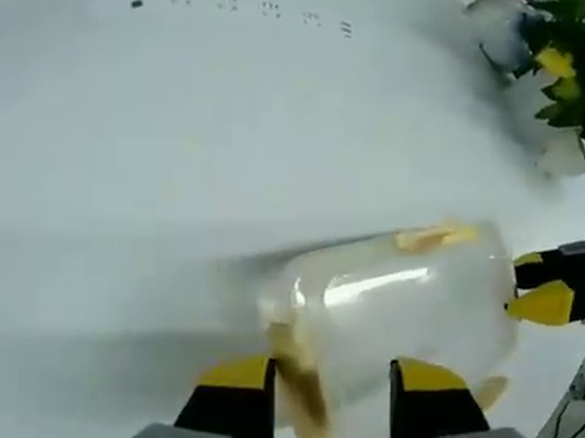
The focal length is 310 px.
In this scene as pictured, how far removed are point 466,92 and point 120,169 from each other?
16.68 inches

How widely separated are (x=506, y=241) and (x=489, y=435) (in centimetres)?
34.5

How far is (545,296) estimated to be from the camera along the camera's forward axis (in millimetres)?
138

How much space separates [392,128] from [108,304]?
26.6cm

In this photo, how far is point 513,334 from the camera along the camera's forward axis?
0.923 feet

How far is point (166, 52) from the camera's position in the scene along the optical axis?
0.627ft

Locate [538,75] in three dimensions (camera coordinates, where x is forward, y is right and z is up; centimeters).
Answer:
(33.1, 38.8, 23.8)

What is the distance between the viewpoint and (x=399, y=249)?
23.2 centimetres

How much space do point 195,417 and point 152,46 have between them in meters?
0.232

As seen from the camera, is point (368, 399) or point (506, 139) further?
point (506, 139)

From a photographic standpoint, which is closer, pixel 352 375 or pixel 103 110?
pixel 103 110

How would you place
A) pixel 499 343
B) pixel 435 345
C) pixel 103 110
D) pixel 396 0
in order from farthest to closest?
pixel 396 0
pixel 499 343
pixel 435 345
pixel 103 110

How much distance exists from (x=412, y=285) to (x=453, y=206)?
0.105 m

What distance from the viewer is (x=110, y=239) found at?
15.4cm

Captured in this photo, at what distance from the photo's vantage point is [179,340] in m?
0.156

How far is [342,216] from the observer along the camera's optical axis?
0.719ft

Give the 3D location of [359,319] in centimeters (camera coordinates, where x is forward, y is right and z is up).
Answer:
(20.4, 4.6, -7.1)

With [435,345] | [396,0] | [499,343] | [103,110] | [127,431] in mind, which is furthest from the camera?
[396,0]

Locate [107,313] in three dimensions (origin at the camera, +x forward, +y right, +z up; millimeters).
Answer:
(143, -107, -52)

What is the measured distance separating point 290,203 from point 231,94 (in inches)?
3.59

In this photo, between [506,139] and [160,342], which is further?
[506,139]

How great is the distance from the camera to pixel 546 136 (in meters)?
0.355

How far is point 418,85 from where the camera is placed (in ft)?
0.996
